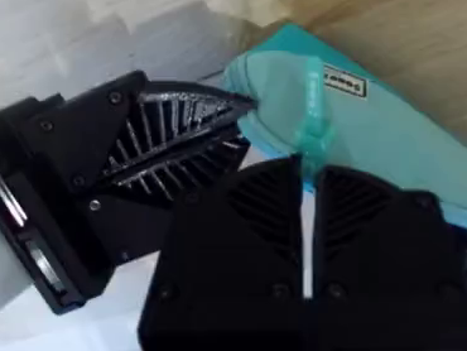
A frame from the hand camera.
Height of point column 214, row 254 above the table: 22.1 cm
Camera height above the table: 29.3 cm
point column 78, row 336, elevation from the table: 0.0 cm
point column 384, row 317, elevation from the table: 23.4 cm
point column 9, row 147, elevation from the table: 12.9 cm
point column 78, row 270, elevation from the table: 14.4 cm
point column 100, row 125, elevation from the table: 11.4 cm
